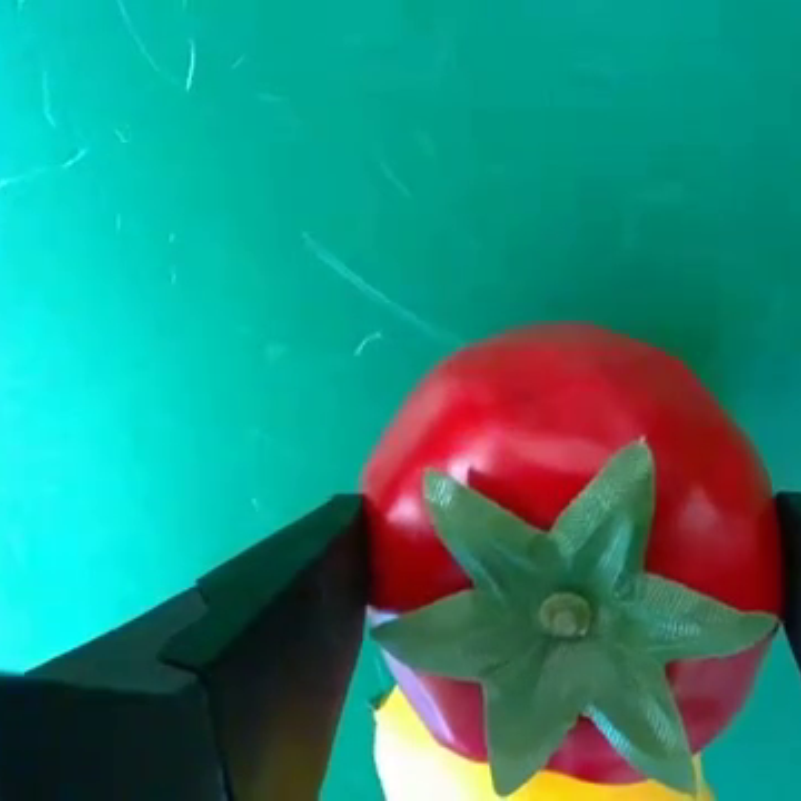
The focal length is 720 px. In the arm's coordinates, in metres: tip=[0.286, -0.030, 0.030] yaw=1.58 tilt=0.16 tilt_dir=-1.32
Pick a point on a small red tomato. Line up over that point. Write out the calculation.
Small red tomato: at (570, 555)
Spot straight below the gripper: (577, 533)
Error right in the picture ~ 0.001 m
Error up in the picture ~ 0.012 m, after correcting for the viewing angle (in raw pixels, the point is below the landing spot)
Picture right, in the arm's axes = (cos(yaw), sin(yaw)) = (cos(1.58), sin(1.58)) = (-0.009, 1.000)
Picture up, in the arm's axes = (-sin(yaw), cos(yaw)) = (-1.000, -0.009)
Move = error right * picture right + error up * picture up = 0.001 * (-0.009, 1.000) + 0.012 * (-1.000, -0.009) = (-0.012, 0.001) m
New position = tip + move = (0.286, -0.030) + (-0.012, 0.001) = (0.274, -0.029) m
Distance to move = sqrt((-0.012)**2 + 0.001**2) = 0.012 m
Already lined up (within 0.02 m)? 0.012 < 0.02, so yes
